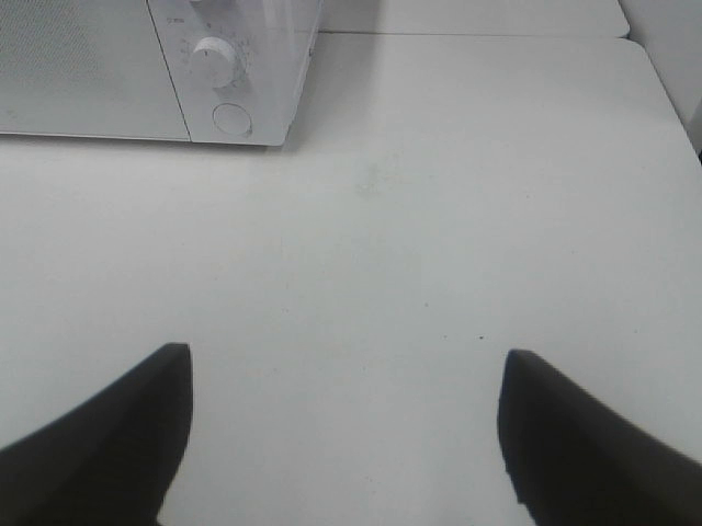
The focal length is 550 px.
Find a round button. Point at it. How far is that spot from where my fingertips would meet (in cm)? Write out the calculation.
Where the fingertips would meet: at (351, 384), depth: about 12.0 cm
Round button: at (233, 119), depth: about 51.1 cm
Forward = object depth - fingertip depth = 51.1 - 12.0 = 39.1 cm
Right of the fingertips: about -11.0 cm
Down from the fingertips: about -14.5 cm
Distance = sqrt(forward^2 + right^2 + down^2) = sqrt(39.1^2 + (-11.0)^2 + (-14.5)^2) = 43.1 cm
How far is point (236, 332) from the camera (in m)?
0.414
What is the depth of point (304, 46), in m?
0.582
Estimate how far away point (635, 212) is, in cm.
48.1
